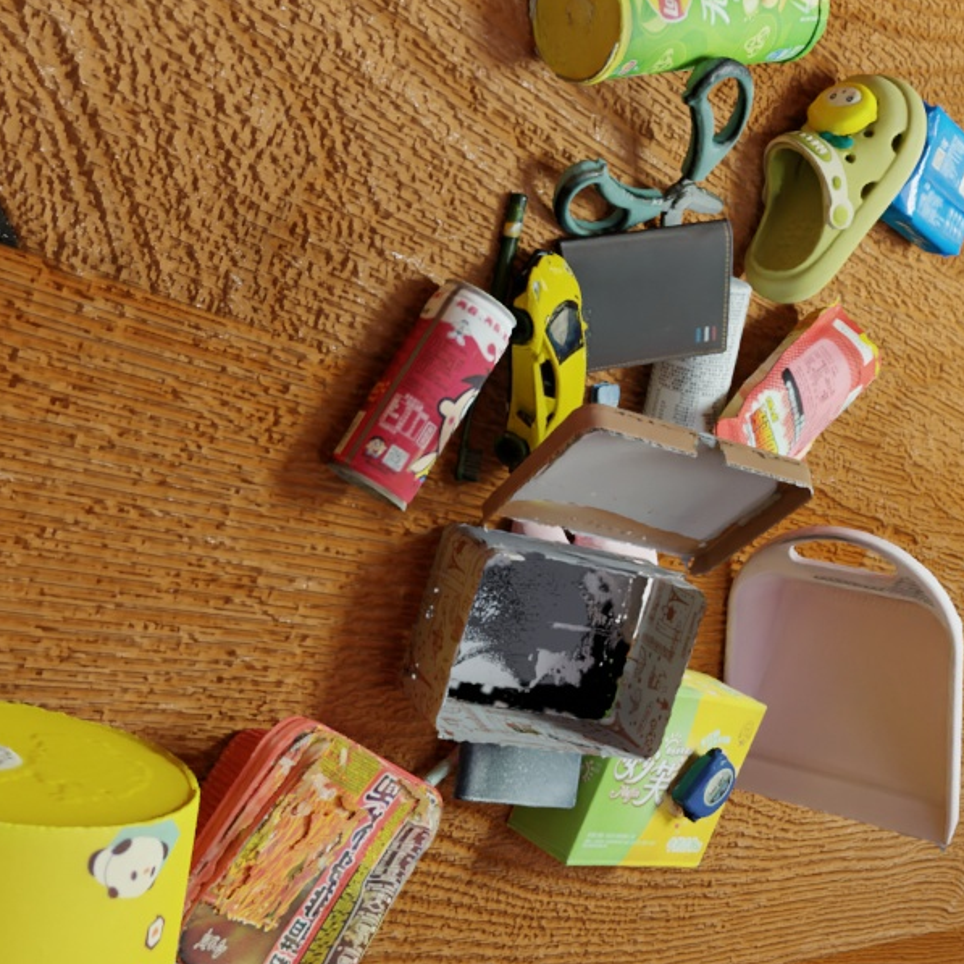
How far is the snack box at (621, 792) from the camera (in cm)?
121.1
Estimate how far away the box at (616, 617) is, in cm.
96.3
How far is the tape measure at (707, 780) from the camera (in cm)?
119.9
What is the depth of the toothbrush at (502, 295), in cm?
93.2
